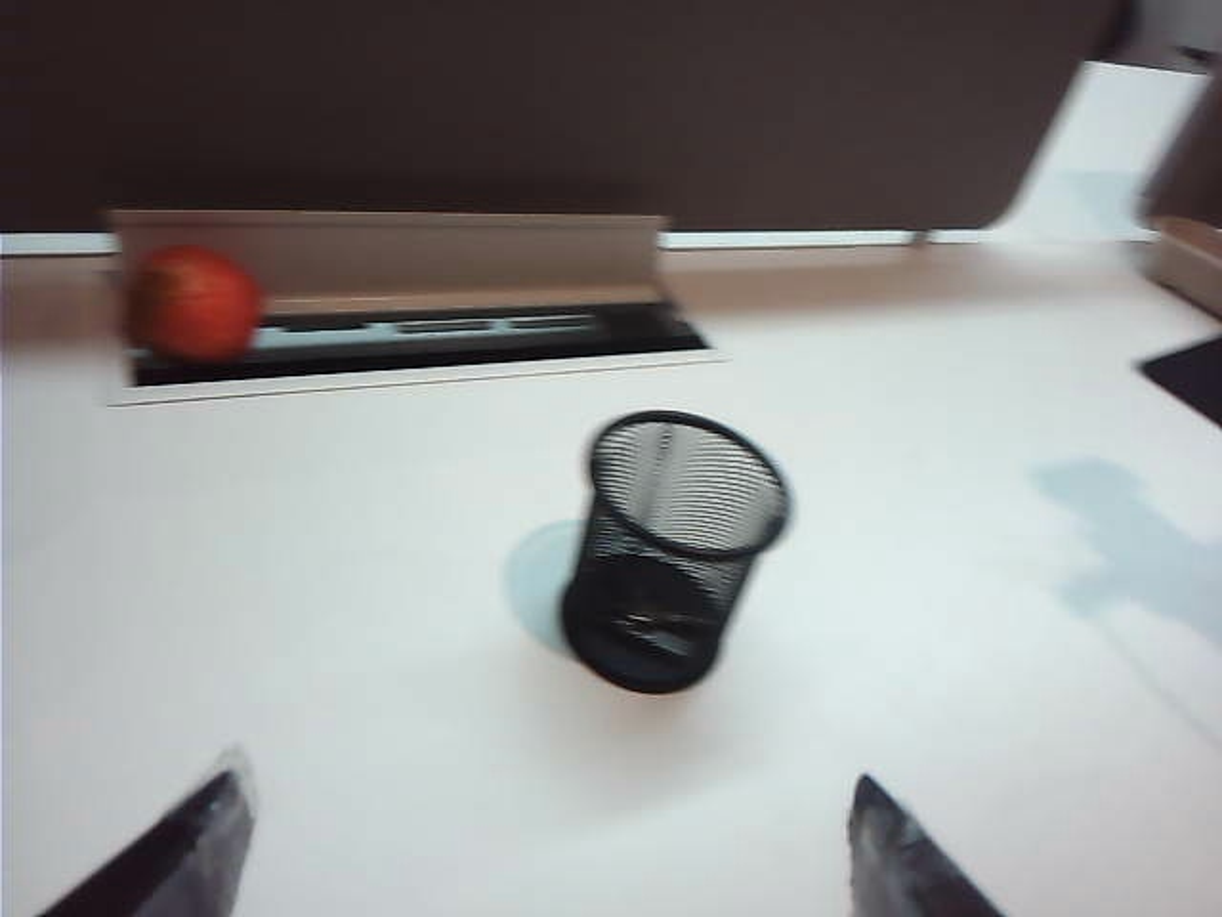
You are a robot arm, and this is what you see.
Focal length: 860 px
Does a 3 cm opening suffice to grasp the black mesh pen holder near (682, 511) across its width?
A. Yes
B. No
B
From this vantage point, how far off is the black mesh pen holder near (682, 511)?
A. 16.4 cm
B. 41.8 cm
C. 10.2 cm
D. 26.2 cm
B
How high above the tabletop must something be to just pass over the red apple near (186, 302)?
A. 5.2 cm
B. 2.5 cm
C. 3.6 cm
A
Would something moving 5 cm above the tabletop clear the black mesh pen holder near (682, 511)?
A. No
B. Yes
A
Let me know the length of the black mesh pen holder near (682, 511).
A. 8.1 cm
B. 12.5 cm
B
